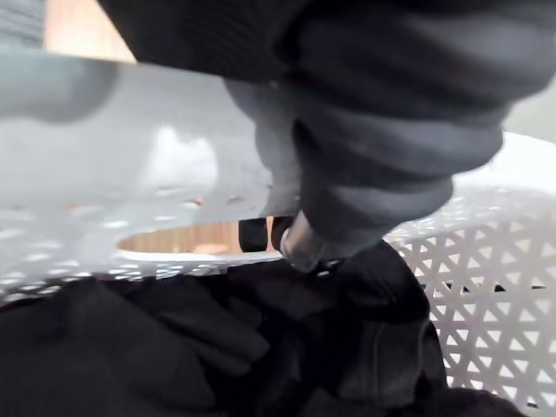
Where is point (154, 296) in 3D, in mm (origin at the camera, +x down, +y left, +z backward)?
(44, 62, -135)

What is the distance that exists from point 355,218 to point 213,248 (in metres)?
0.091

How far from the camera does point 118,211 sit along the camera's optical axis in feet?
0.239

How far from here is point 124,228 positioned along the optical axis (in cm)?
8.6

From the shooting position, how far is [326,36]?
0.044 metres

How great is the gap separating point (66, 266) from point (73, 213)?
54mm

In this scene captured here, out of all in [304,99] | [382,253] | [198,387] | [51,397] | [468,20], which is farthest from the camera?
[382,253]

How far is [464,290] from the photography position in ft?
0.666

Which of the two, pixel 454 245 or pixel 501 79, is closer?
pixel 501 79

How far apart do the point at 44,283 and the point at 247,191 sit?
10.9 cm

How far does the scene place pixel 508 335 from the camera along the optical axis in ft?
0.588

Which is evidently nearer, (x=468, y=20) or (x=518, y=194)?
(x=468, y=20)

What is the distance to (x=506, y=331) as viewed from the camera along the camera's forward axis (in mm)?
180

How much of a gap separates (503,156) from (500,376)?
174mm

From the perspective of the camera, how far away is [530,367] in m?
0.168

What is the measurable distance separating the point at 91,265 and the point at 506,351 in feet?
0.839

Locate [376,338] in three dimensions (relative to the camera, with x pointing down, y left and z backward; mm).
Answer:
(67, -51, -137)

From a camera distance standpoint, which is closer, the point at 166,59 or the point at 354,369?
the point at 166,59

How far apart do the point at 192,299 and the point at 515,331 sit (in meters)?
0.212

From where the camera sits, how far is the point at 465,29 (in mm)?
35

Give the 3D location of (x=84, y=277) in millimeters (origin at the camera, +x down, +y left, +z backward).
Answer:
(31, 87, -121)

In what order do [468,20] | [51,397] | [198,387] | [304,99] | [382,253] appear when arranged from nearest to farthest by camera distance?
[468,20] < [304,99] < [51,397] < [198,387] < [382,253]

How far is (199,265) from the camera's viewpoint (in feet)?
0.461
